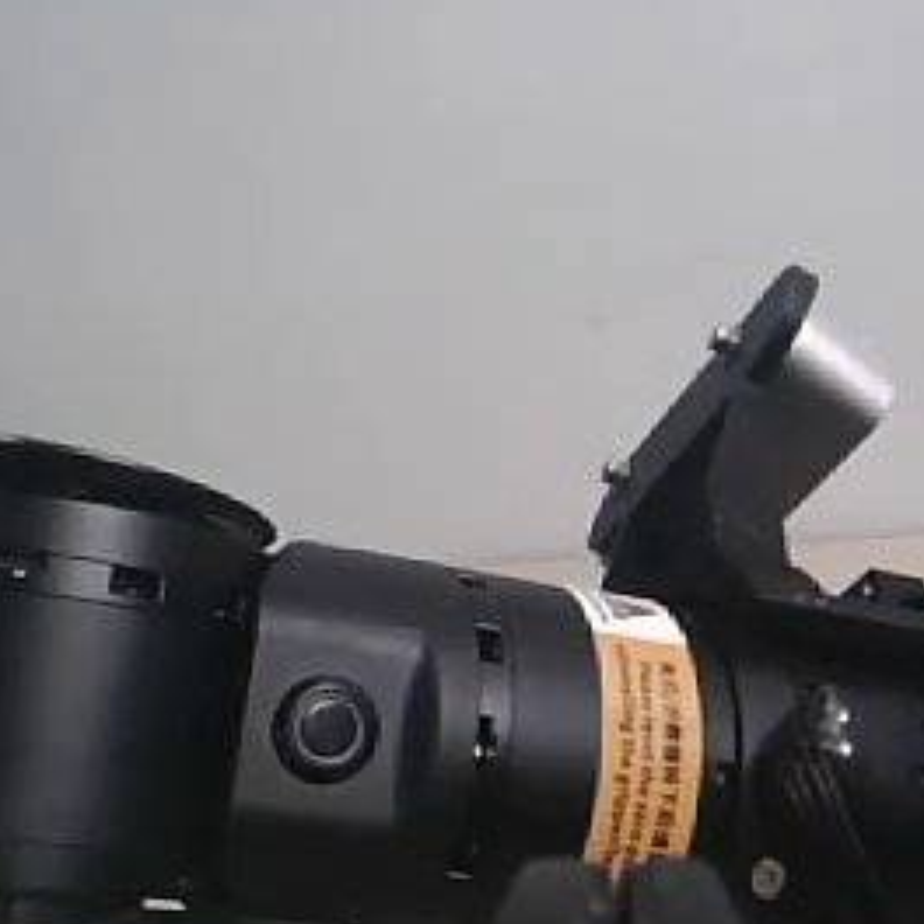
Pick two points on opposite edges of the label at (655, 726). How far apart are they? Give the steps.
Actual size ≈ 1.4 cm
Edges: (602, 729), (700, 725)
Apparent size = √((700 − 602)² + (729 − 725)²) = 98 px
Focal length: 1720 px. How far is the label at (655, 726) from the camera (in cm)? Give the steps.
Distance = focal length × actual size / apparent size = 1720 × 1.4 / 98 = 24.6 cm
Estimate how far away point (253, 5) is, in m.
0.78
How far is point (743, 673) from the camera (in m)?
0.24
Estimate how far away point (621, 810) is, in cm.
23.0
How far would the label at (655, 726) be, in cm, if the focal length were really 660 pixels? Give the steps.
Distance = focal length × actual size / apparent size = 660 × 1.4 / 98 = 9.4 cm
